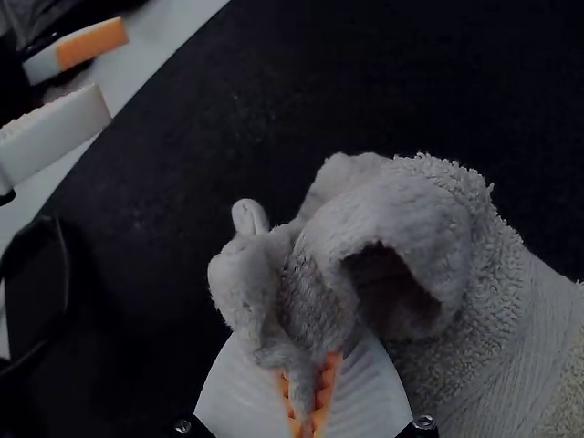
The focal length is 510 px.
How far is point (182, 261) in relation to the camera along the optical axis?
0.273 metres

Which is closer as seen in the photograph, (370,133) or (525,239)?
(525,239)

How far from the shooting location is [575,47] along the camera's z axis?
182 millimetres

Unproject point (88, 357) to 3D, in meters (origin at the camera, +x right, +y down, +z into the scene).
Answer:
(-0.138, 0.085, 0.296)

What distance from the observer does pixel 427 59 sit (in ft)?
0.747

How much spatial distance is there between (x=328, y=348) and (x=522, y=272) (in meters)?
0.071

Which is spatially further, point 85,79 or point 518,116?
point 85,79

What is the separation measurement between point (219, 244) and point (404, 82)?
0.125m

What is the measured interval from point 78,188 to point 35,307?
10.8cm

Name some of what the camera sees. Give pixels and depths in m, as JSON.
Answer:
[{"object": "white table", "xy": [169, 22], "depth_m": 0.437}]

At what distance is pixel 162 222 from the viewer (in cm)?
29.6

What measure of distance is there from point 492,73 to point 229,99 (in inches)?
6.49

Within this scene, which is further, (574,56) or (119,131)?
(119,131)

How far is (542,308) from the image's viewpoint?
143 mm

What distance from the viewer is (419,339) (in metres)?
0.147

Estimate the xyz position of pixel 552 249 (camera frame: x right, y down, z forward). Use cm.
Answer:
(9.3, 0.8, 16.4)

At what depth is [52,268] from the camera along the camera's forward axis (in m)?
0.361

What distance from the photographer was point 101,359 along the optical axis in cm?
28.6
